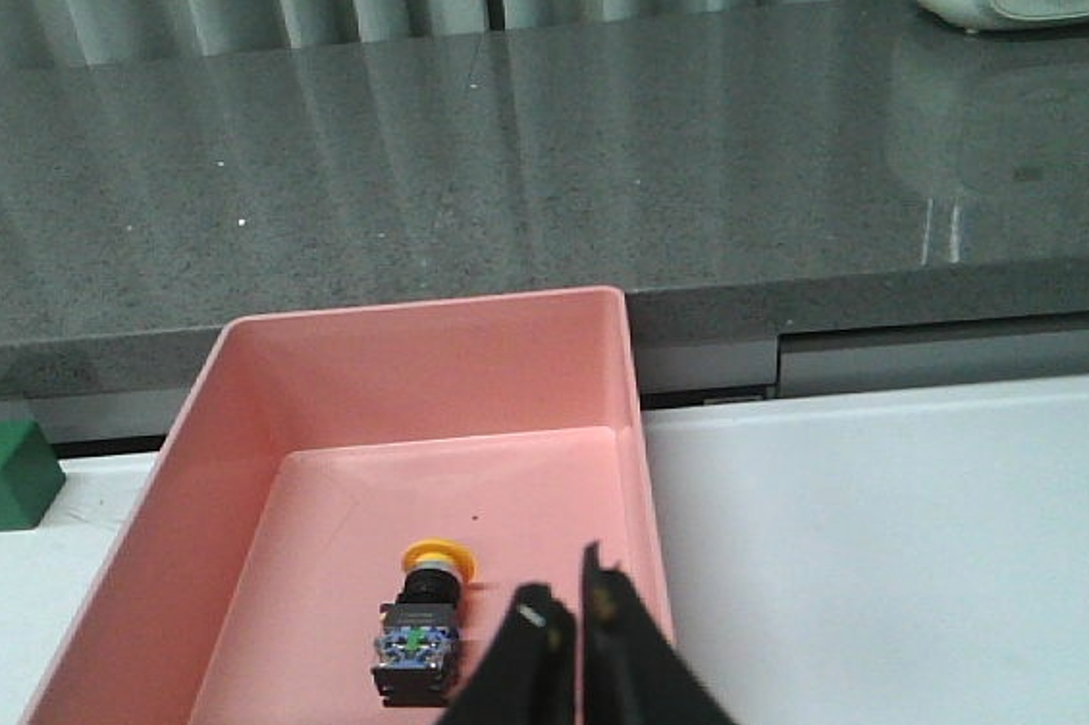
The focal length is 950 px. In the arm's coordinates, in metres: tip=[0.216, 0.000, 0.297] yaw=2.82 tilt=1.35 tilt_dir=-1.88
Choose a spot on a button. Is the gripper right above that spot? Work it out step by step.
Button: pixel (424, 619)
Going straight down, the gripper lands: below the picture
Gap right in the picture ≈ -0.095 m
Gap up in the picture ≈ 0.240 m
Picture right, in the arm's axes = (cos(yaw), sin(yaw)) = (cos(2.82), sin(2.82)) = (-0.949, 0.316)
Picture up, in the arm's axes = (-sin(yaw), cos(yaw)) = (-0.316, -0.949)
Move = gap right * picture right + gap up * picture up = -0.095 * (-0.949, 0.316) + 0.240 * (-0.316, -0.949) = (0.014, -0.258) m
Target = tip + move = (0.216, 0.000) + (0.014, -0.258) = (0.230, -0.258) m
Distance to move = sqrt(0.014^2 + (-0.258)^2) = 0.258 m
Lined up (within 0.02 m)? 0.258 >= 0.02, so no
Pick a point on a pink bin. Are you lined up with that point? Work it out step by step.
Pink bin: pixel (118, 587)
Going straight down, the gripper lands: below the picture
Gap right in the picture ≈ -0.213 m
Gap up in the picture ≈ 0.218 m
Picture right, in the arm's axes = (cos(yaw), sin(yaw)) = (cos(2.82), sin(2.82)) = (-0.949, 0.316)
Picture up, in the arm's axes = (-sin(yaw), cos(yaw)) = (-0.316, -0.949)
Move = gap right * picture right + gap up * picture up = -0.213 * (-0.949, 0.316) + 0.218 * (-0.316, -0.949) = (0.133, -0.274) m
Target = tip + move = (0.216, 0.000) + (0.133, -0.274) = (0.349, -0.274) m
Distance to move = sqrt(0.133^2 + (-0.274)^2) = 0.305 m
Lined up (within 0.02 m)? 0.305 >= 0.02, so no
